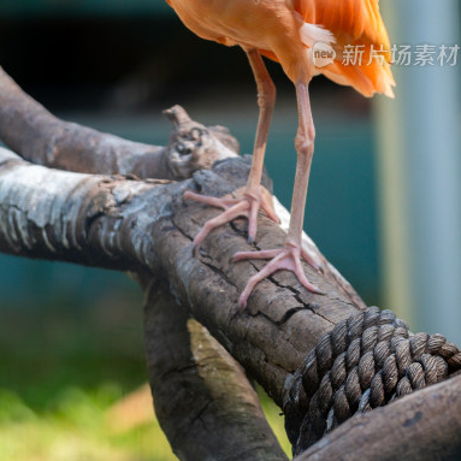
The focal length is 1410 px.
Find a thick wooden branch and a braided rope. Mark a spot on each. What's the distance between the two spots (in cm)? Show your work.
Thick wooden branch: at (205, 405), depth ≈ 121.4 cm
Braided rope: at (361, 372), depth ≈ 101.6 cm
Gap across the image ≈ 13.1 cm
Depth gap = 121.4 − 101.6 = 19.8 cm
Distance = √(gap across the image² + depth gap²) = √(13.1² + 19.8²) = 23.7 cm
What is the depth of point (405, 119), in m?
1.213
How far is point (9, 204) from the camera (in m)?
1.255
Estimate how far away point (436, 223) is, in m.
1.269
